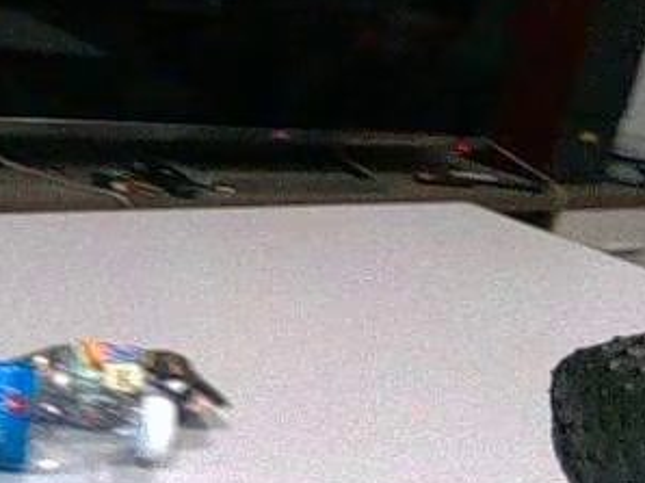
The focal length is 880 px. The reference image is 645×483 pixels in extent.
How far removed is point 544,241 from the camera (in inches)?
39.21

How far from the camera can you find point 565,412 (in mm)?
106

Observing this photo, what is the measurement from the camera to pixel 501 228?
3.345 ft

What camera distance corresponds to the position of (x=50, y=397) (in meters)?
0.39

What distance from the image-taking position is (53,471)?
0.38m

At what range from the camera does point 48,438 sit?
389mm
